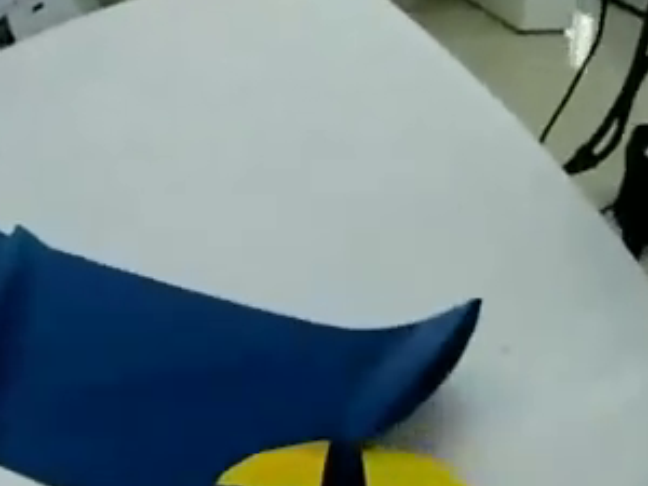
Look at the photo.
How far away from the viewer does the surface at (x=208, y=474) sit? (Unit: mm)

151 mm

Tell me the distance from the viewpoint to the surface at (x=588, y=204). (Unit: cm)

23.0 cm

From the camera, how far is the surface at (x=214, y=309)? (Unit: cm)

20.7 cm

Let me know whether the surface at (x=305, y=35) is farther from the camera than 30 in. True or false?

False

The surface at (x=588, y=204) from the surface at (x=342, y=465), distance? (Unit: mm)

209 mm

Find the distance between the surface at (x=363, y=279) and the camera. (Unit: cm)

21.3 cm

